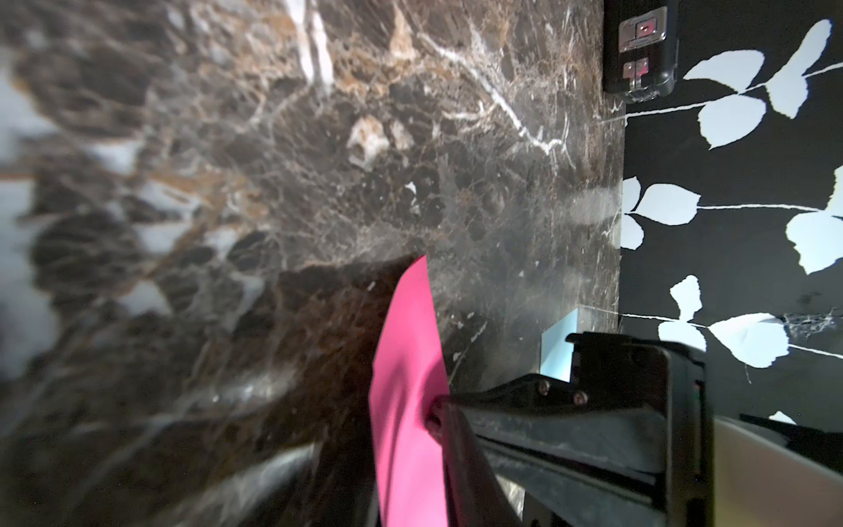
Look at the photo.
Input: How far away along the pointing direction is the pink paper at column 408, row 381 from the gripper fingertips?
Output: About 0.6 centimeters
